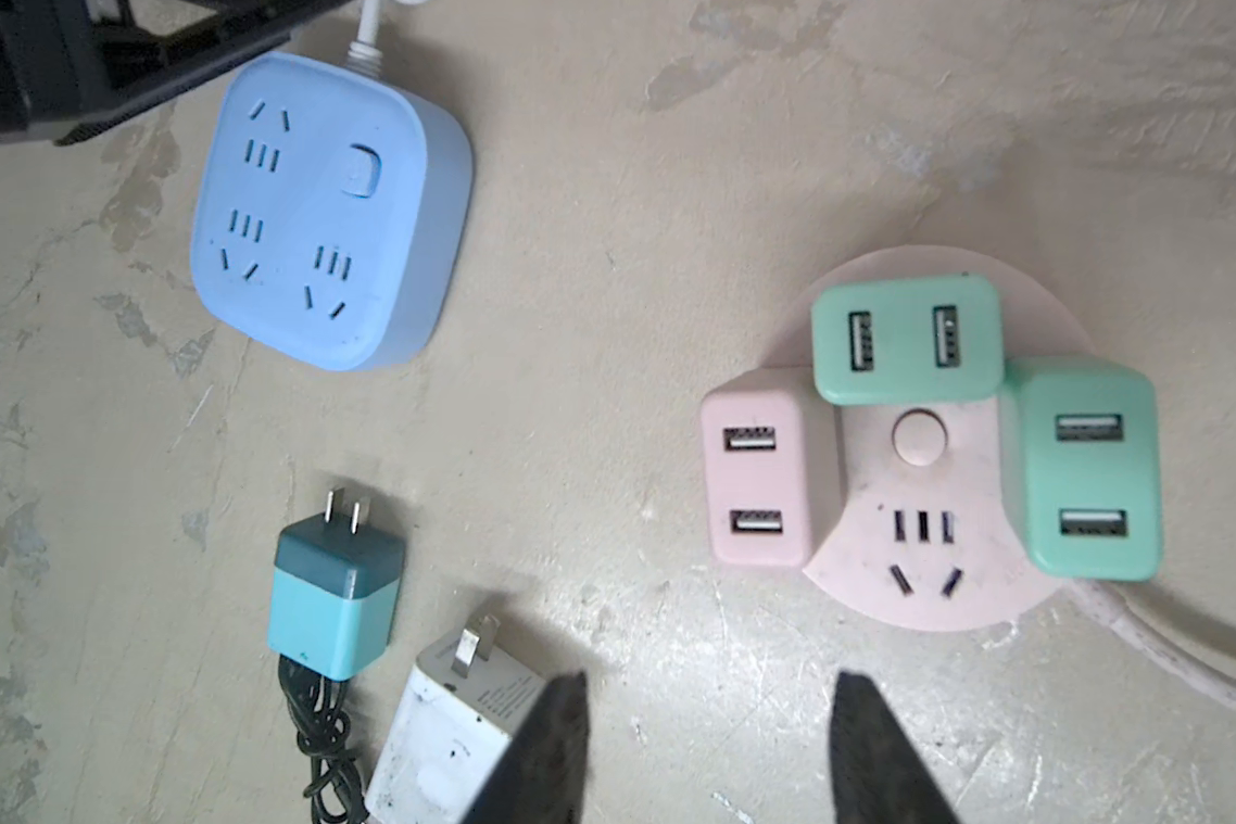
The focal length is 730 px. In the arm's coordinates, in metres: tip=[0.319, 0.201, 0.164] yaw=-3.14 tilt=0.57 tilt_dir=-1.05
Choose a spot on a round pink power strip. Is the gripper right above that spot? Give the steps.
Round pink power strip: pixel (921, 559)
Spot straight below the gripper: (814, 562)
Error right in the image ≈ 0.023 m
Error up in the image ≈ -0.010 m
Image right, in the arm's axes = (cos(yaw), sin(yaw)) = (cos(-3.14), sin(-3.14)) = (-1.000, -0.002)
Image up, in the arm's axes = (-sin(yaw), cos(yaw)) = (0.002, -1.000)
Move = error right × image right + error up × image up = 0.023 × (-1.000, -0.002) + (-0.010) × (0.002, -1.000) = (-0.023, 0.010) m
New position = tip + move = (0.319, 0.201) + (-0.023, 0.010) = (0.296, 0.211) m
Distance to move = √((-0.023)² + 0.010²) = 0.025 m
Lined up (within 0.02 m)? 0.025 ≥ 0.02, so no
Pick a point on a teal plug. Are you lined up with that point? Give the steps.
Teal plug: pixel (337, 605)
Spot straight below the gripper: (814, 562)
Error right in the image ≈ -0.182 m
Error up in the image ≈ -0.046 m
Image right, in the arm's axes = (cos(yaw), sin(yaw)) = (cos(-3.14), sin(-3.14)) = (-1.000, -0.002)
Image up, in the arm's axes = (-sin(yaw), cos(yaw)) = (0.002, -1.000)
Move = error right × image right + error up × image up = -0.182 × (-1.000, -0.002) + (-0.046) × (0.002, -1.000) = (0.182, 0.046) m
New position = tip + move = (0.319, 0.201) + (0.182, 0.046) = (0.501, 0.247) m
Distance to move = √(0.182² + 0.046²) = 0.188 m
Lined up (within 0.02 m)? 0.188 ≥ 0.02, so no
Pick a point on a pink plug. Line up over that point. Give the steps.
Pink plug: pixel (757, 480)
Spot straight below the gripper: (814, 562)
Error right in the image ≈ -0.012 m
Error up in the image ≈ 0.017 m
Image right, in the arm's axes = (cos(yaw), sin(yaw)) = (cos(-3.14), sin(-3.14)) = (-1.000, -0.002)
Image up, in the arm's axes = (-sin(yaw), cos(yaw)) = (0.002, -1.000)
Move = error right × image right + error up × image up = -0.012 × (-1.000, -0.002) + 0.017 × (0.002, -1.000) = (0.012, -0.017) m
New position = tip + move = (0.319, 0.201) + (0.012, -0.017) = (0.331, 0.184) m
Distance to move = √(0.012² + (-0.017)²) = 0.021 m
Lined up to begin with (within 0.02 m)? 0.021 ≥ 0.02, so no
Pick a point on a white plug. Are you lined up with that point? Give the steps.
White plug: pixel (444, 740)
Spot straight below the gripper: (814, 562)
Error right in the image ≈ -0.133 m
Error up in the image ≈ -0.082 m
Image right, in the arm's axes = (cos(yaw), sin(yaw)) = (cos(-3.14), sin(-3.14)) = (-1.000, -0.002)
Image up, in the arm's axes = (-sin(yaw), cos(yaw)) = (0.002, -1.000)
Move = error right × image right + error up × image up = -0.133 × (-1.000, -0.002) + (-0.082) × (0.002, -1.000) = (0.133, 0.082) m
New position = tip + move = (0.319, 0.201) + (0.133, 0.082) = (0.452, 0.283) m
Distance to move = √(0.133² + 0.082²) = 0.156 m
Lined up (within 0.02 m)? 0.156 ≥ 0.02, so no
